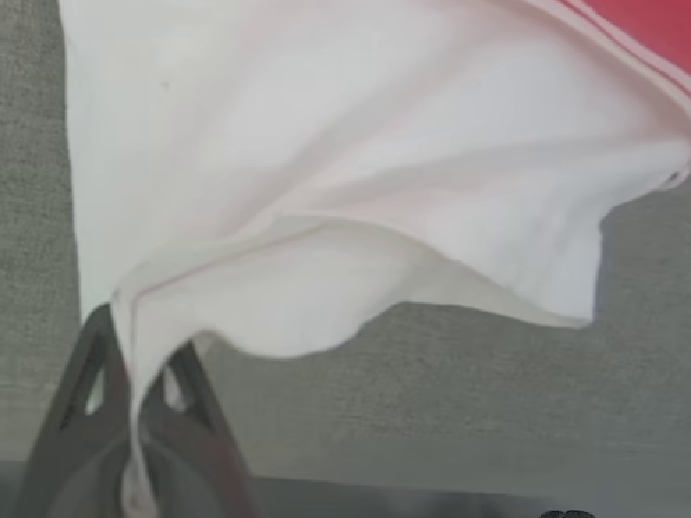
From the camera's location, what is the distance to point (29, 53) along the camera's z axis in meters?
0.136

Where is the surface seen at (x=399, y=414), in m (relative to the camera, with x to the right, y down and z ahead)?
(0.015, 0.049, 0.233)

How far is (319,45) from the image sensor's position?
0.528 feet

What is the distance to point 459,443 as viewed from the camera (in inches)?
9.65

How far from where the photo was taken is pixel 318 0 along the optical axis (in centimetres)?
16.3

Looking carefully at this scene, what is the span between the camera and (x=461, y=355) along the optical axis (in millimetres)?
232

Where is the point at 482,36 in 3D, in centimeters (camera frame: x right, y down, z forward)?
(3.3, -5.5, 17.8)

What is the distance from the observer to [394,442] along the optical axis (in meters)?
0.236

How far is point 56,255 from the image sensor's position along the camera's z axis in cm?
15.3

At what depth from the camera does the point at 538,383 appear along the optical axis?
0.244 meters

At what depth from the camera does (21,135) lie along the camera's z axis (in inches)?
5.50
